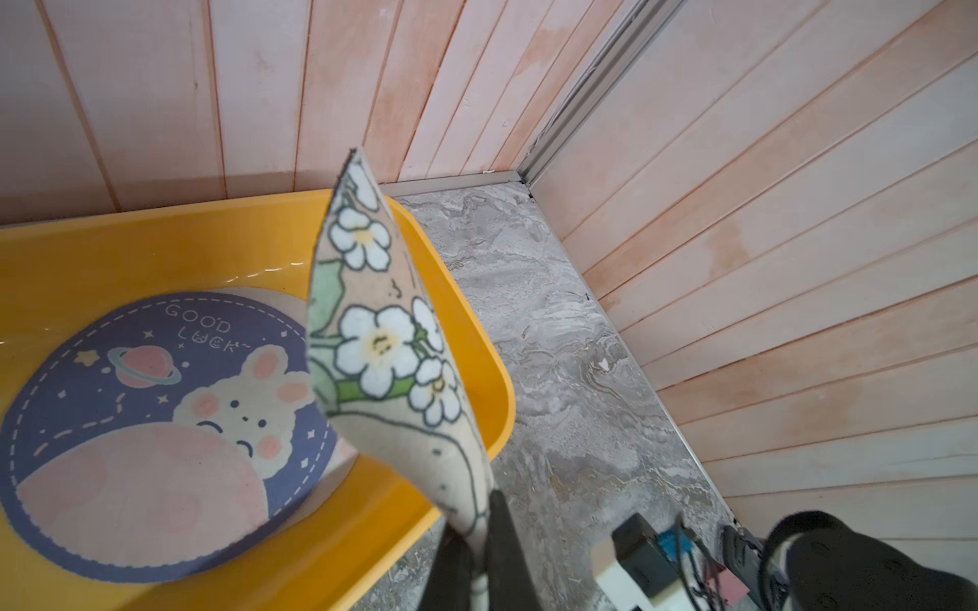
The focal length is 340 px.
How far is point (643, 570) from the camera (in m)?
0.208
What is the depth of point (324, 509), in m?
0.253
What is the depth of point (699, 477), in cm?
50.1
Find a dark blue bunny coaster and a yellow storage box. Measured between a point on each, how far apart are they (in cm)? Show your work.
Dark blue bunny coaster: at (158, 423), depth ≈ 22.3 cm
Yellow storage box: at (158, 249), depth ≈ 23.2 cm
Gap in the image plane ≈ 10.8 cm
Depth gap = 23.2 − 22.3 = 0.9 cm
Straight-line distance = √(gap in the image plane² + depth gap²) = √(10.8² + 0.9²) = 10.8 cm
